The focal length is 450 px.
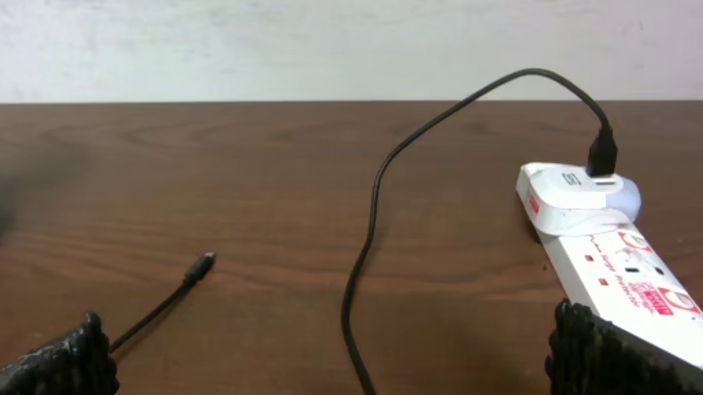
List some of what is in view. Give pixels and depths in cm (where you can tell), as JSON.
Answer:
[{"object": "pale wall", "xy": [326, 22], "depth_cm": 55.3}, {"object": "cable", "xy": [348, 301]}]

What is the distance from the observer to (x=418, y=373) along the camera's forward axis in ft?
0.866

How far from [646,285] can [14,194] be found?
0.551 metres

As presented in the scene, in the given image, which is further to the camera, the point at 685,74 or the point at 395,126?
the point at 685,74

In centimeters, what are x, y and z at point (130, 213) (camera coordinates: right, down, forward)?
(-20.6, 1.5, 40.1)

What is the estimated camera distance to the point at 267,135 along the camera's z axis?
1.730 ft

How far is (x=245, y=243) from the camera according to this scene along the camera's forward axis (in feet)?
1.191

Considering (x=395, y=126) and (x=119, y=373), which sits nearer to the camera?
(x=119, y=373)

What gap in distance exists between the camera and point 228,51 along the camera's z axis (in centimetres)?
57.6

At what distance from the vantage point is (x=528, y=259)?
344mm

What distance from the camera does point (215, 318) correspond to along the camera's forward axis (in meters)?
0.298

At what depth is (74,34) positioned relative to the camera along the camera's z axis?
57.2 centimetres

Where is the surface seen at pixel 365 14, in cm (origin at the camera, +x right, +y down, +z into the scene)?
(1.6, -22.4, 54.7)

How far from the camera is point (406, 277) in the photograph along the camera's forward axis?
0.330m

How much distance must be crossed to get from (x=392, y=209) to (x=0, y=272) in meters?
0.329

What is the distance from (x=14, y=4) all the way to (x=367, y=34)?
46.8 centimetres

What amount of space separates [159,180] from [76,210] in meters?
0.083

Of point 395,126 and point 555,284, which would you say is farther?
point 395,126
